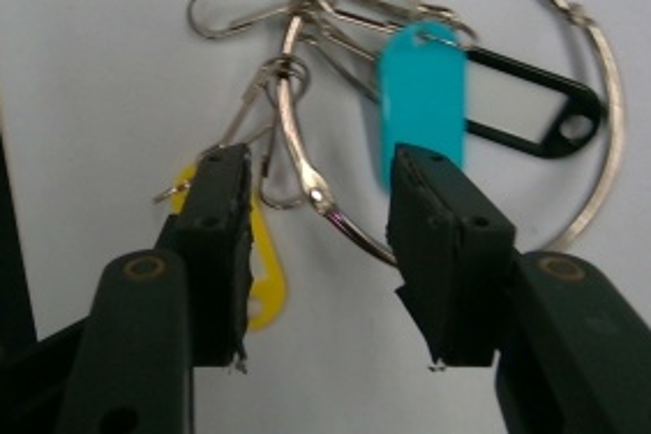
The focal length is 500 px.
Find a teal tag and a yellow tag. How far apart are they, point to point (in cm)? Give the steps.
Teal tag: pixel (423, 58), depth ≈ 12.2 cm
Yellow tag: pixel (266, 298), depth ≈ 13.8 cm
Difference across the image ≈ 7.4 cm
Depth difference = 13.8 − 12.2 = 1.6 cm
Straight-line distance = √(difference across the image² + depth difference²) = √(7.4² + 1.6²) = 7.6 cm
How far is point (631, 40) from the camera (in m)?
0.135
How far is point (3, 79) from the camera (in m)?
0.140
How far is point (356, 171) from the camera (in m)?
0.138
